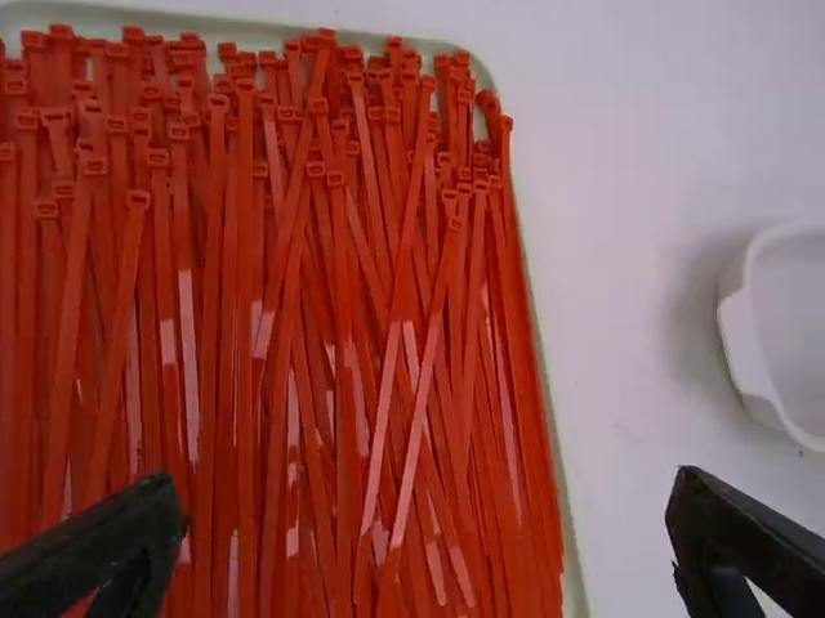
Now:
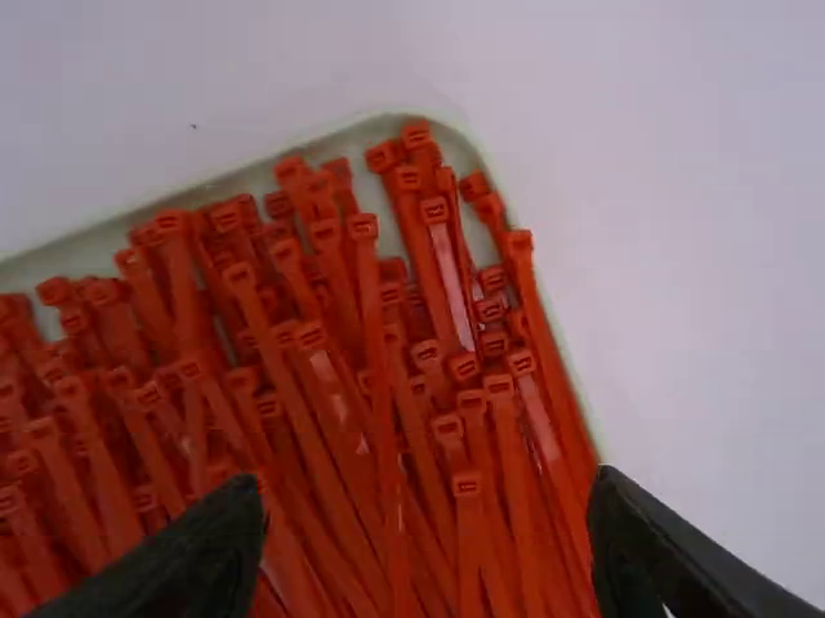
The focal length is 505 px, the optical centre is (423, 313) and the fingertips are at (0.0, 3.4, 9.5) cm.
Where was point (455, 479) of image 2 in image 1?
[449, 220]
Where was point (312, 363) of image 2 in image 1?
[385, 133]
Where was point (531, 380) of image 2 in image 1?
[497, 194]
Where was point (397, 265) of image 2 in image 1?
[436, 116]
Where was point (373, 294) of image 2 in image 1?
[425, 117]
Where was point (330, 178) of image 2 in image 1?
[416, 55]
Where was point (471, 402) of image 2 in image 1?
[464, 190]
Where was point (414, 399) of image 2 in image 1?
[434, 180]
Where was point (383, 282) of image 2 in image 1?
[429, 117]
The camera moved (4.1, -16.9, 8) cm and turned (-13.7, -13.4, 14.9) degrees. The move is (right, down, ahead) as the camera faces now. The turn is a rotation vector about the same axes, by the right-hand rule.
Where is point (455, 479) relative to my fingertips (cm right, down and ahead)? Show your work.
In image 1: (449, 220)
Lens distortion: small
Corrected for the turn = (449, 220) rotated by (13.7, 13.4, -14.9) degrees = (532, 61)
Parallax in y = 61 − 479 = -418 px
Pixels from centre = 61 − 313 = -252 px
Depth = (focal length × move down − pixels from centre × move ahead) / parallax = (505 × (-16.9) − (-252) × 8) / (-418) = (-8534.5 − (-2016)) / (-418) = -6518.5 / (-418) = 15.6 cm
Right of the camera = (x − centre x) × depth / focal length = (455 − 423) × 15.6 / 505 = 1.0 cm
Down from the camera = (y − centre y) × depth / focal length = (479 − 313) × 15.6 / 505 = 5.1 cm
From the fingertips = (right, down, depth) − fingertips = (1.0, 5.1, 15.6) − (0.0, 3.4, 9.5) = (1.0, 1.7, 6.1) cm
Would closing now pinch that exact spot? no
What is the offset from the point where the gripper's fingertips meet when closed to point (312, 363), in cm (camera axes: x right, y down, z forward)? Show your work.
In image 1: (385, 133)
Lens distortion: small
Corrected for the turn = (385, 133) rotated by (13.7, 13.4, -14.9) degrees = (438, -15)
Parallax in y = -15 − 363 = -378 px
Pixels from centre = -15 − 313 = -328 px
Depth = (focal length × move down − pixels from centre × move ahead) / parallax = (505 × (-16.9) − (-328) × 8) / (-378) = (-8534.5 − (-2624)) / (-378) = -5910.5 / (-378) = 15.6 cm
Right of the camera = (x − centre x) × depth / focal length = (312 − 423) × 15.6 / 505 = -3.4 cm
Down from the camera = (y − centre y) × depth / focal length = (363 − 313) × 15.6 / 505 = 1.5 cm
From the fingertips = (right, down, depth) − fingertips = (-3.4, 1.5, 15.6) − (0.0, 3.4, 9.5) = (-3.4, -1.9, 6.1) cm
Would closing now pinch that exact spot? no
